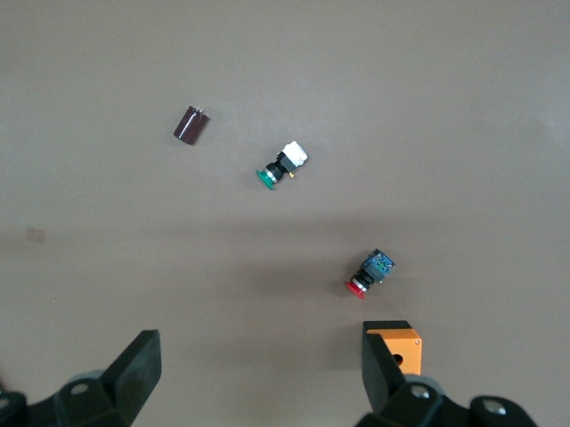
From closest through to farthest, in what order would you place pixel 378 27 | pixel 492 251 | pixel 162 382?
pixel 378 27 < pixel 492 251 < pixel 162 382

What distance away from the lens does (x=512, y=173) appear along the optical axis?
540 mm

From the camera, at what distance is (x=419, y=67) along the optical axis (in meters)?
0.518

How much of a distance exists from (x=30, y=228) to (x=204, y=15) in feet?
1.445

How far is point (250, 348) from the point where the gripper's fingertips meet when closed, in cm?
46.0

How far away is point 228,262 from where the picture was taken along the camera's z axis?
567 mm

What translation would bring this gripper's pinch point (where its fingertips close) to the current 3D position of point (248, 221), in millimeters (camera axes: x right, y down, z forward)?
(-51, -50, 392)

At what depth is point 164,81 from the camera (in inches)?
20.68

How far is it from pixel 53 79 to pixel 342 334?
61.5 cm

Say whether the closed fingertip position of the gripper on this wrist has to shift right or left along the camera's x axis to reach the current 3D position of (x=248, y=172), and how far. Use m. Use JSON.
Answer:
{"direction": "left", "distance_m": 0.051}

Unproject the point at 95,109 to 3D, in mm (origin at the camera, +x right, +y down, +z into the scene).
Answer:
(-299, -164, 533)

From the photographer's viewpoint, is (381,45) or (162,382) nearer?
(381,45)

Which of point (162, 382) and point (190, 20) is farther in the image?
point (162, 382)

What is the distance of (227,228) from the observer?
55.8 centimetres

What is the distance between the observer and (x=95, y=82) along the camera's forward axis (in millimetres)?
527

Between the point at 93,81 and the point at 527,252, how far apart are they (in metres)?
0.743

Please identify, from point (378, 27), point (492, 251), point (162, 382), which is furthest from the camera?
point (162, 382)

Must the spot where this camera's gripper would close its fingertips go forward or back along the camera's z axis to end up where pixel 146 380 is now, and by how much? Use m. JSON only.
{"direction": "back", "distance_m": 0.028}

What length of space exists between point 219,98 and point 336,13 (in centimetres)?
21.5

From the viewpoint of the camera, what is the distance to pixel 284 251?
0.563m

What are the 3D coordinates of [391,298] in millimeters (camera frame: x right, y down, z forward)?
(173, 139, 572)

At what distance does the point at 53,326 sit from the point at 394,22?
0.740 metres

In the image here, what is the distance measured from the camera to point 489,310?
57.3 centimetres

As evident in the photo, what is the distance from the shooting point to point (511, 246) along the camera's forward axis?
55.7 centimetres

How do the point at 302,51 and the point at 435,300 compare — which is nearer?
the point at 302,51

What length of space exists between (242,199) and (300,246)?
0.120 meters

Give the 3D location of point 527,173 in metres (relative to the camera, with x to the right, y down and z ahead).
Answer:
(0.380, -0.065, 0.540)
